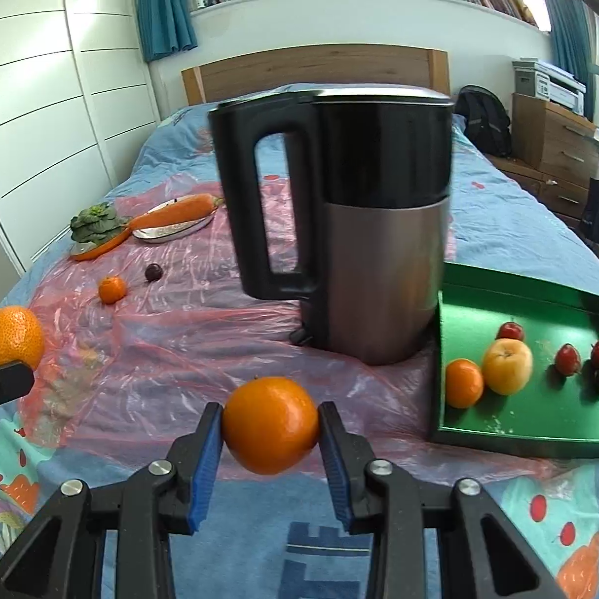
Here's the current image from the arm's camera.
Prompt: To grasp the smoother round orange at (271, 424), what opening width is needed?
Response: 3.7 centimeters

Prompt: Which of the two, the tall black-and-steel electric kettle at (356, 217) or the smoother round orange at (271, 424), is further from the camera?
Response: The tall black-and-steel electric kettle

